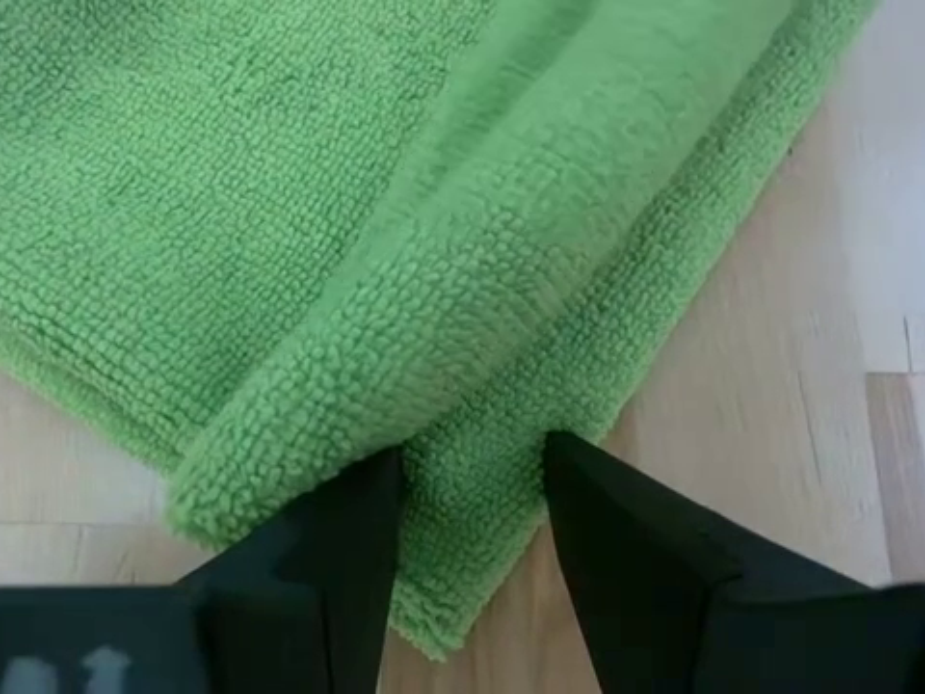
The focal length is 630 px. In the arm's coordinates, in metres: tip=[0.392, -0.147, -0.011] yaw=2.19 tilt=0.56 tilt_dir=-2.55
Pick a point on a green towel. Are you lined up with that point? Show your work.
Green towel: pixel (461, 417)
Spot straight below the gripper: (467, 462)
Gap right in the picture ≈ -0.001 m
Gap up in the picture ≈ 0.008 m
Picture right, in the arm's axes = (cos(yaw), sin(yaw)) = (cos(2.19), sin(2.19)) = (-0.580, 0.814)
Picture up, in the arm's axes = (-sin(yaw), cos(yaw)) = (-0.814, -0.580)
Move = gap right * picture right + gap up * picture up = -0.001 * (-0.580, 0.814) + 0.008 * (-0.814, -0.580) = (-0.006, -0.005) m
Target = tip + move = (0.392, -0.147) + (-0.006, -0.005) = (0.386, -0.152) m
Length of the move = sqrt((-0.006)^2 + (-0.005)^2) = 0.008 m
Lined up (within 0.02 m)? 0.008 < 0.02, so yes
